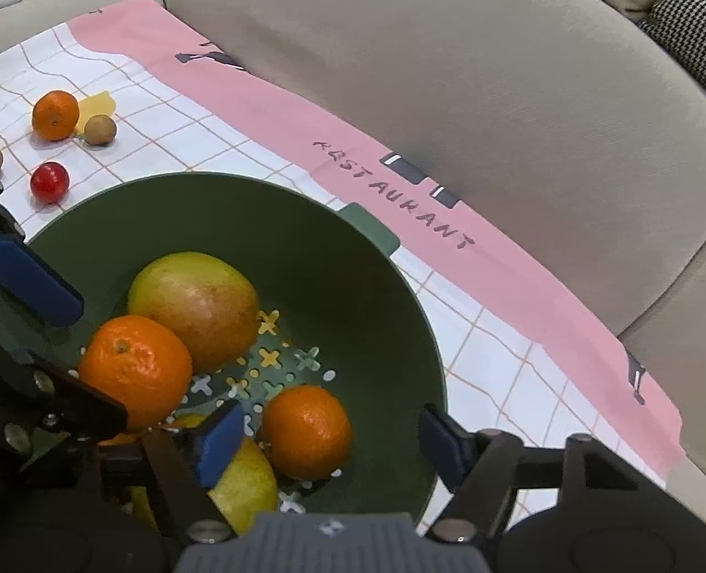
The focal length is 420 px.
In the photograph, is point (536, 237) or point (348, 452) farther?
point (536, 237)

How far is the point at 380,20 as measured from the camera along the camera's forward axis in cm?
37.3

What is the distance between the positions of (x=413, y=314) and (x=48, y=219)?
248mm

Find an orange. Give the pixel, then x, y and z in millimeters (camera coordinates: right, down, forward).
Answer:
(136, 370), at (-77, 29, 133)

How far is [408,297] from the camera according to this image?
0.186 m

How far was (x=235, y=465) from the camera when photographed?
0.145 metres

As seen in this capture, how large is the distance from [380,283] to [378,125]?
0.276m

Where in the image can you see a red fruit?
(49, 183)

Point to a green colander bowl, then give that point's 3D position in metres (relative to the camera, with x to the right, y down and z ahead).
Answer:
[372, 293], at (0.009, 0.003, 0.200)

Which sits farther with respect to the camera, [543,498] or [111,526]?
[543,498]

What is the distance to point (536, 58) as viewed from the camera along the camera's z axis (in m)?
0.331

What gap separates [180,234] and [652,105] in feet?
1.388

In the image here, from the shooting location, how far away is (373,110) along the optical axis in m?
0.411

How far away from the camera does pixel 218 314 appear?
0.596ft

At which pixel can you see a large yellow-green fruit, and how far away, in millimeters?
(197,307), 176 millimeters

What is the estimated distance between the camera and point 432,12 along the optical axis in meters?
0.352

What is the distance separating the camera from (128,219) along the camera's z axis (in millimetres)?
179

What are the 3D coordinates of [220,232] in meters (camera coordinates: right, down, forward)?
(-0.067, -0.028, 0.206)

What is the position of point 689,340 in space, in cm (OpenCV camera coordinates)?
(36.4, 5.1, 33.9)

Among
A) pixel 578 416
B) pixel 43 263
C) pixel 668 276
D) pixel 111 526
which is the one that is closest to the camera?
pixel 111 526

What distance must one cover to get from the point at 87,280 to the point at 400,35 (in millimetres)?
368
